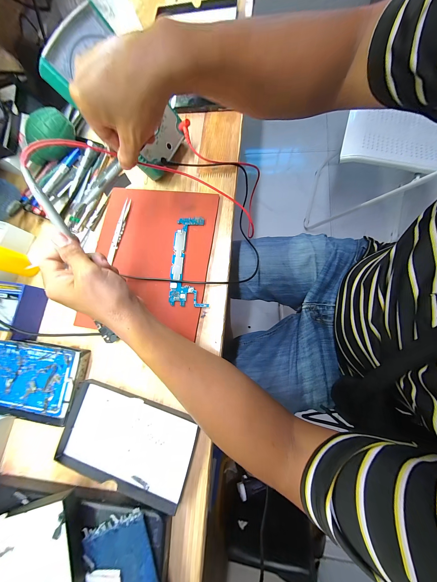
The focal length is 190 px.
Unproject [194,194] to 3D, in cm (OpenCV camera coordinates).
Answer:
(-4.1, -16.5, 32.3)

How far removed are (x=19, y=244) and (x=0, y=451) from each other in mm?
320

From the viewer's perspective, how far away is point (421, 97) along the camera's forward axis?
197mm

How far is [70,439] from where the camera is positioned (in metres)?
0.270

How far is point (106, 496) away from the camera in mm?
242

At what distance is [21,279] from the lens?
32.4 centimetres

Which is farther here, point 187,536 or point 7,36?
point 7,36

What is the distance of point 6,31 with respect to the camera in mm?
470

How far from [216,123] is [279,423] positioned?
1.613 feet

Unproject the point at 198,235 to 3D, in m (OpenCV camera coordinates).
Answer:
(-0.032, -0.089, 0.308)

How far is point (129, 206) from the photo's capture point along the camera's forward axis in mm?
330

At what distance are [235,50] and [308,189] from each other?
1.336 metres

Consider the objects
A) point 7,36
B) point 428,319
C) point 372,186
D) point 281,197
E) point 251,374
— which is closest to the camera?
point 428,319

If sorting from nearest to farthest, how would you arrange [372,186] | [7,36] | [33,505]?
[33,505] < [7,36] < [372,186]

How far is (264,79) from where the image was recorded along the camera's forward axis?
0.685 feet

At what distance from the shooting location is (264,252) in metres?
0.419

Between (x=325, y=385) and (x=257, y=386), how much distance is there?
0.777 feet

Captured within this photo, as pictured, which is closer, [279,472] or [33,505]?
[279,472]

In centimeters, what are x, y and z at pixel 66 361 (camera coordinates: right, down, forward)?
(-22.9, 10.6, 28.6)

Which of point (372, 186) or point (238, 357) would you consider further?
point (372, 186)

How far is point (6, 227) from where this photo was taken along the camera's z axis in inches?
12.45

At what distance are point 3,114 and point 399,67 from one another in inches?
24.18

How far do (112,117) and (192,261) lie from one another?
0.180m
